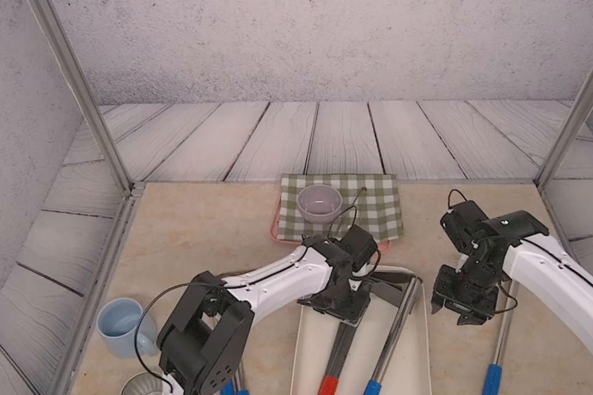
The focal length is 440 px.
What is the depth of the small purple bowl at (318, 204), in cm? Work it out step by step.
True size ≈ 11.0 cm
Edge pixels: (297, 204), (339, 204)
Size in the image = 339 − 297 = 42 px
Distance = focal length × true size ÷ size in the image = 440 × 11.0 ÷ 42 = 115.2 cm
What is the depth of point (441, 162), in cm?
123.5
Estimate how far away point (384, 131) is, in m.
1.156
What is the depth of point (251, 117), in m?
1.109
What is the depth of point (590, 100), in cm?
103.9
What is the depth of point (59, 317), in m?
0.951
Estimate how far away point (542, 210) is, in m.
1.192
